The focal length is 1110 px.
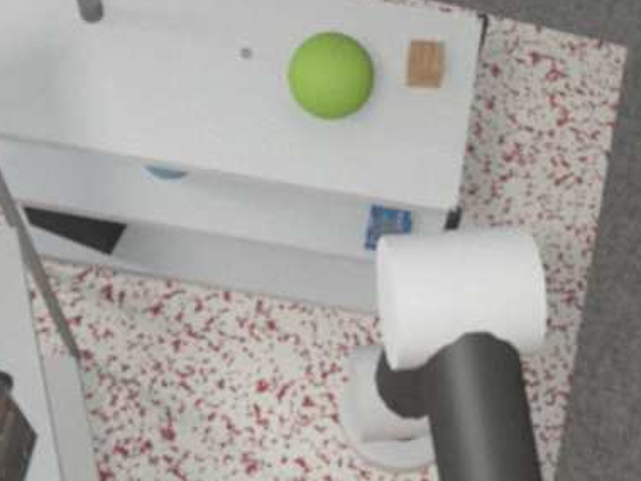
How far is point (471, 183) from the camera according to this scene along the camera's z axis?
1.39m

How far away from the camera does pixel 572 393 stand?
2.17 meters

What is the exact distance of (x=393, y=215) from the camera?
1155 mm

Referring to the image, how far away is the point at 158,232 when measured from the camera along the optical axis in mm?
1323

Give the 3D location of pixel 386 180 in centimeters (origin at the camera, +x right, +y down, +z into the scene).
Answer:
(6.3, -5.7, 106.4)

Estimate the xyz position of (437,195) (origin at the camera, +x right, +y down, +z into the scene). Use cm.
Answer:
(11.2, -4.3, 105.8)

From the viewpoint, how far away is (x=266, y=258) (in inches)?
51.66

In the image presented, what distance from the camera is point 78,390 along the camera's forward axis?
122.8cm

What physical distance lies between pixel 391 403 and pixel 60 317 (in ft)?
1.16

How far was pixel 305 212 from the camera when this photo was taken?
119.4cm

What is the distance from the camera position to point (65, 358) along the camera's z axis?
1.25 m

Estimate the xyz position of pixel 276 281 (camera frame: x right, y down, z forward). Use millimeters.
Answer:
(-51, 48, 1298)

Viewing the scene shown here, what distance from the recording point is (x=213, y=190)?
120.2 cm
